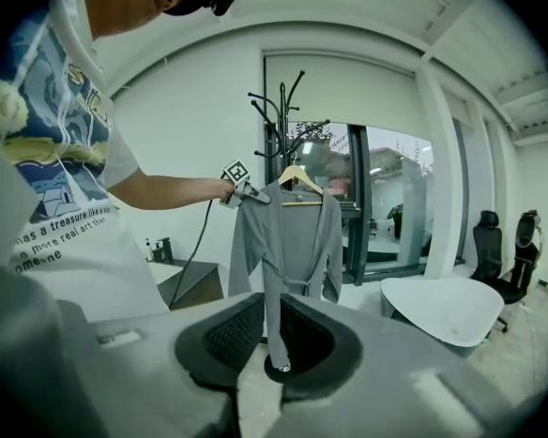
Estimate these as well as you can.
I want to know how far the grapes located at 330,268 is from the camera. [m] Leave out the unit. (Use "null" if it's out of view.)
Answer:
null
